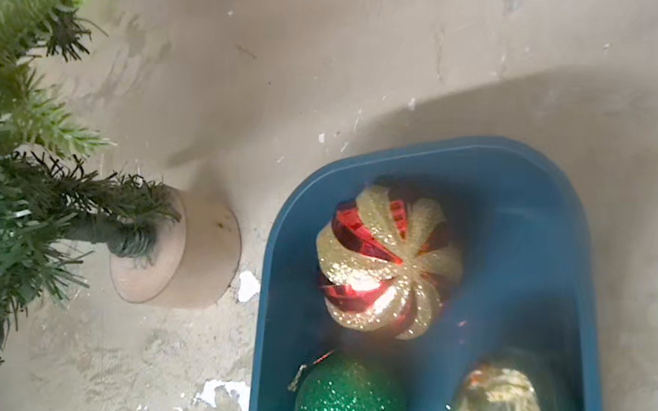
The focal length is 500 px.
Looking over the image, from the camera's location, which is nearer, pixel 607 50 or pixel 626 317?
pixel 626 317

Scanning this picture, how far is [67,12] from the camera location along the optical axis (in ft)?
0.74

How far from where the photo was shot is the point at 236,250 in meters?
0.38

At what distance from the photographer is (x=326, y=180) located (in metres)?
0.27

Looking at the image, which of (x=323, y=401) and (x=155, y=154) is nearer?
(x=323, y=401)

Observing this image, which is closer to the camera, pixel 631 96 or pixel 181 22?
pixel 631 96

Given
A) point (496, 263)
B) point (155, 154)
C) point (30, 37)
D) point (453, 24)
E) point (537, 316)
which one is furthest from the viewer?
point (155, 154)

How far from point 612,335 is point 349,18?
0.27 metres

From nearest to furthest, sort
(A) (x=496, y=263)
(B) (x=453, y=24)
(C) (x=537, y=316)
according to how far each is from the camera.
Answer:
(C) (x=537, y=316)
(A) (x=496, y=263)
(B) (x=453, y=24)

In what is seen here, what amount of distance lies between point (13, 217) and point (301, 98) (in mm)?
229

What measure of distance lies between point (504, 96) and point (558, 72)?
33mm

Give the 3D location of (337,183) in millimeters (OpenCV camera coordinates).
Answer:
(7, -11, 271)

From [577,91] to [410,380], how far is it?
179mm

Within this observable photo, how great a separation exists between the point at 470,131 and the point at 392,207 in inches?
3.59

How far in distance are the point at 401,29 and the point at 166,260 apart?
0.703 ft

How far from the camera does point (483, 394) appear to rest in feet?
0.69

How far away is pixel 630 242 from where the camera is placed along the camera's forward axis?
0.752 ft

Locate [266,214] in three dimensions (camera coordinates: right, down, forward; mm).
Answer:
(-41, 7, 375)

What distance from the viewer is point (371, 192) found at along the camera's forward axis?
0.25 meters

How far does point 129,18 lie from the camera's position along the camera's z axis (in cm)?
54.9

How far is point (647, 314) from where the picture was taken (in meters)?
0.22

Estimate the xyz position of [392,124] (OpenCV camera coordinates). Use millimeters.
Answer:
(45, -50, 331)

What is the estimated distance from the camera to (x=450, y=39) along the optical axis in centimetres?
32.1
